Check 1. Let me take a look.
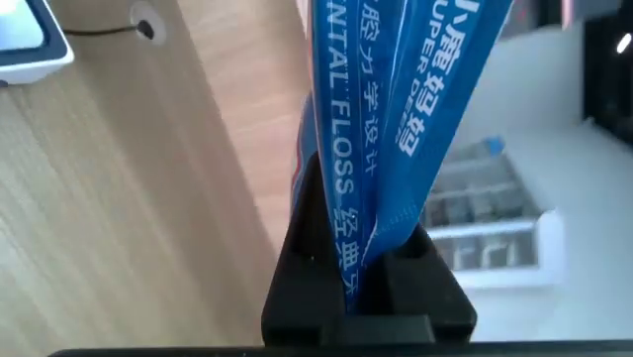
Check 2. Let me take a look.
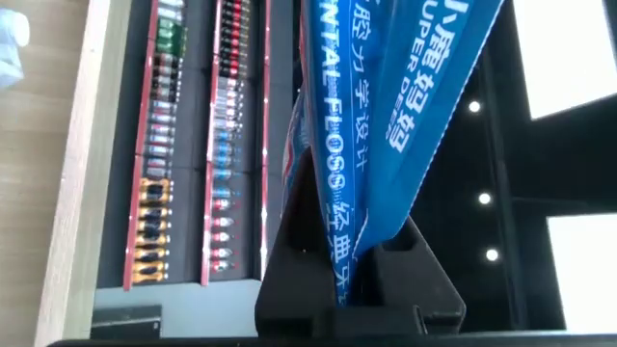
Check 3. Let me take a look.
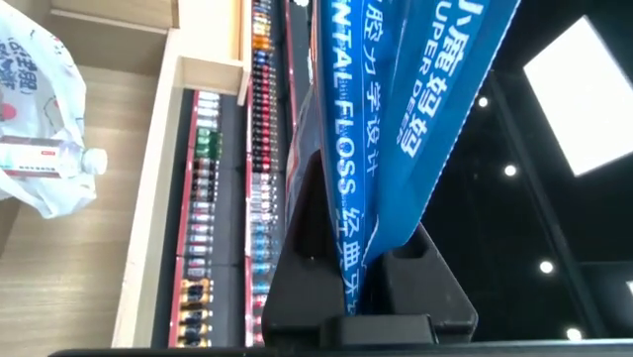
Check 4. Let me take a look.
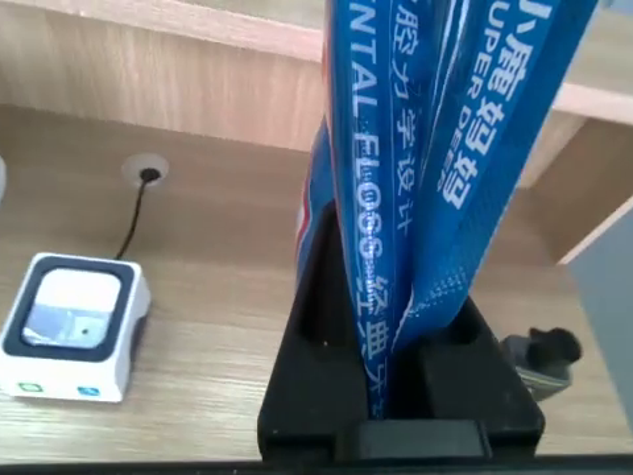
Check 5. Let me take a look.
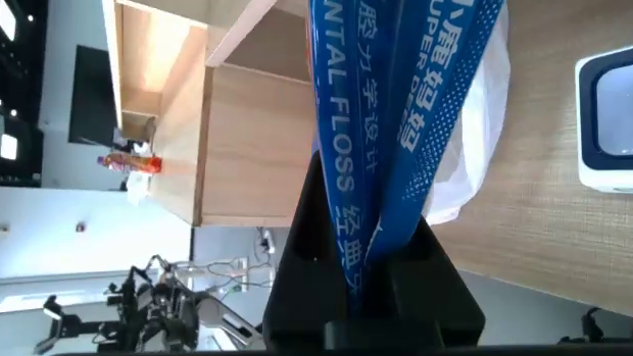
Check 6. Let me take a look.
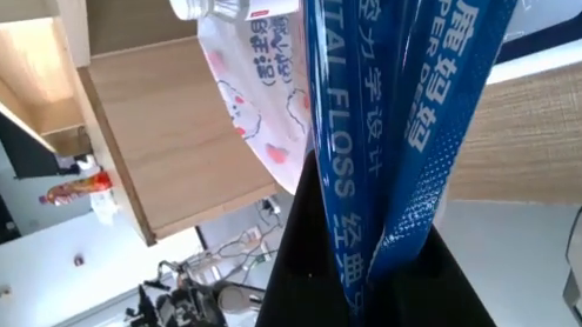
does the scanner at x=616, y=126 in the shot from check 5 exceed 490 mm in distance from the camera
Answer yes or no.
no
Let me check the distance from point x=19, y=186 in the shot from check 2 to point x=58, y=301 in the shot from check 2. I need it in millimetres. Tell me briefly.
294 mm or so.
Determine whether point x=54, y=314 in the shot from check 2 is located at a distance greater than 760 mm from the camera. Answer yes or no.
no
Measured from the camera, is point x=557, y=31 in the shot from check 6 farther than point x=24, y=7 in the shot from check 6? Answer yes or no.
no
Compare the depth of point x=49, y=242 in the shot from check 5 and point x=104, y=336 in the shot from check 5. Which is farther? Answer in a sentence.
My answer is point x=49, y=242 in the shot from check 5.
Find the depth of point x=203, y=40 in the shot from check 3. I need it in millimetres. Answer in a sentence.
The depth is 995 mm.
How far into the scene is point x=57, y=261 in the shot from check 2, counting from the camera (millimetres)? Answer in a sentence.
The depth is 368 mm.
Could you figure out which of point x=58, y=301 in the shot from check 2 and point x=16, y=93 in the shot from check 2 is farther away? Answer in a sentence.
Point x=16, y=93 in the shot from check 2, it's more distant.
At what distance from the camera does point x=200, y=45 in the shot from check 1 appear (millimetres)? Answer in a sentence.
That's 522 mm.
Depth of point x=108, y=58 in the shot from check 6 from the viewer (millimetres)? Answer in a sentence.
It's 688 mm away.
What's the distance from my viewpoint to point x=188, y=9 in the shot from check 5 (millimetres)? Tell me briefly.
649 mm from the camera.
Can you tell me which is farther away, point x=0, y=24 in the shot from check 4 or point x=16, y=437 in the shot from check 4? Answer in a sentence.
Point x=0, y=24 in the shot from check 4 is more distant.
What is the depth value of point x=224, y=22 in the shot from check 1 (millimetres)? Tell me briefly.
498 mm from the camera.
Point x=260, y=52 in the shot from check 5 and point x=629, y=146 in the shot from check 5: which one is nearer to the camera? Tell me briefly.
Point x=629, y=146 in the shot from check 5, it seems.
